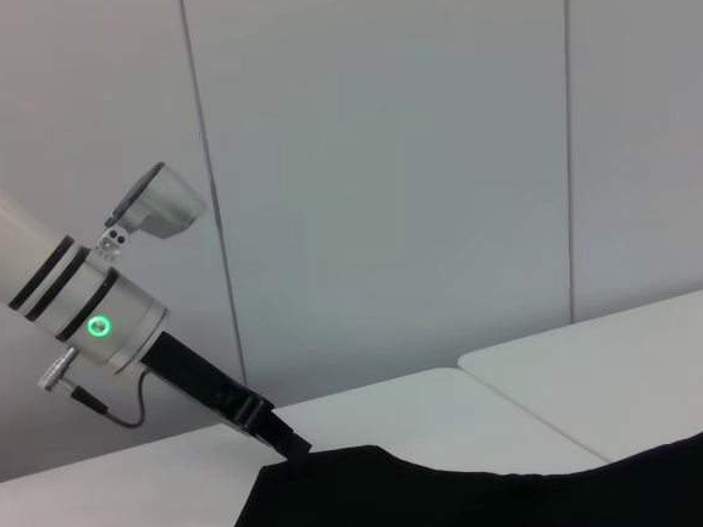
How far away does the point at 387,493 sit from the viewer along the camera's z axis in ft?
1.817

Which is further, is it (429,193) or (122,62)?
(429,193)

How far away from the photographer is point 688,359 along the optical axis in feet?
2.420

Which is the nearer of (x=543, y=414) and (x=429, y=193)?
(x=543, y=414)

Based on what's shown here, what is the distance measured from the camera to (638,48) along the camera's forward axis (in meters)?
0.823

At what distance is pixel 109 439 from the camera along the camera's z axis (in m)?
0.769

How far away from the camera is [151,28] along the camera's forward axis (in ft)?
2.251

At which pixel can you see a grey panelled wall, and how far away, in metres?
(381,159), 0.775 metres

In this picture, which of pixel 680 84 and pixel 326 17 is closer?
pixel 326 17

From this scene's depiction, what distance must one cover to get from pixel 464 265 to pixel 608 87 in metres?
0.253

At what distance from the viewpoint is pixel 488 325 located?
864 mm

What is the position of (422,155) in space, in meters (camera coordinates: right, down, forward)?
(0.076, -0.115, 0.787)

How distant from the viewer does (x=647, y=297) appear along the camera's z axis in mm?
919

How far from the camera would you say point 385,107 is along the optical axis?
0.762 meters

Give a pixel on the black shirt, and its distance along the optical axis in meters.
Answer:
(514, 514), 0.513 meters

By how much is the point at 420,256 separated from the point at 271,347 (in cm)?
19.1

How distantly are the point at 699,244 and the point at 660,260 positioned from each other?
58 mm

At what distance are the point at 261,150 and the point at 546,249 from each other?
351 mm

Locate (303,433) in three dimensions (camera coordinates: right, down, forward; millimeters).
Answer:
(-44, 156, 676)
